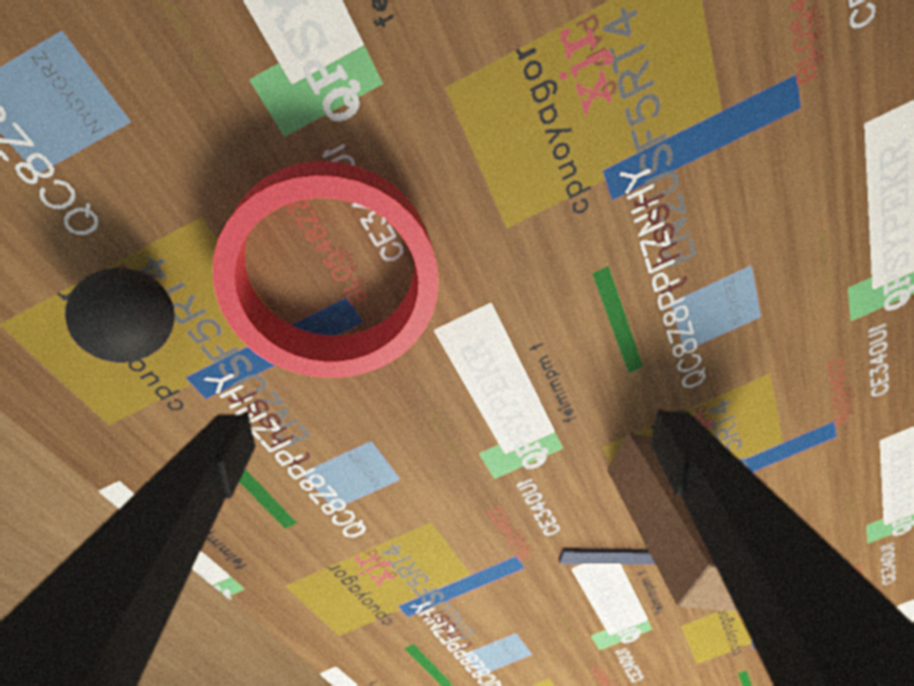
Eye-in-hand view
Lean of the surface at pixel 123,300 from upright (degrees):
39
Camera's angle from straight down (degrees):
32
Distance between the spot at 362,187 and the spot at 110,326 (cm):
11.1
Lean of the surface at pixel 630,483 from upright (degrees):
0
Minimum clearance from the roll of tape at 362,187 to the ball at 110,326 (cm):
2.1
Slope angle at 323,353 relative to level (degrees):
90
